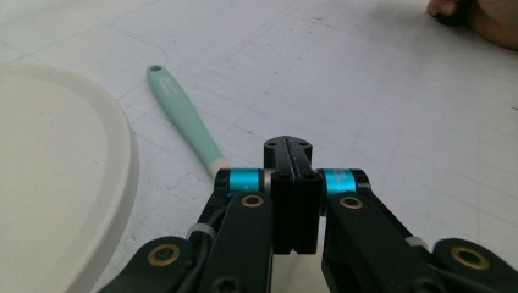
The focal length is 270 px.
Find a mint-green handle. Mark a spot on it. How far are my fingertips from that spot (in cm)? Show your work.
Where the fingertips would meet: pixel (281, 163), depth ≈ 11.4 cm
Mint-green handle: pixel (178, 108), depth ≈ 16.8 cm
Ahead = object depth − fingertip depth = 16.8 − 11.4 = 5.4 cm
Right of the fingertips ≈ -6.0 cm
Down from the fingertips ≈ -3.2 cm
Straight-line distance = √(ahead² + right² + down²) = √(5.4² + (-6.0)² + (-3.2)²) = 8.7 cm
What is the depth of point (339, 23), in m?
0.281
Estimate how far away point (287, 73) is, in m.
0.213
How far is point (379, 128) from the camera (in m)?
0.176
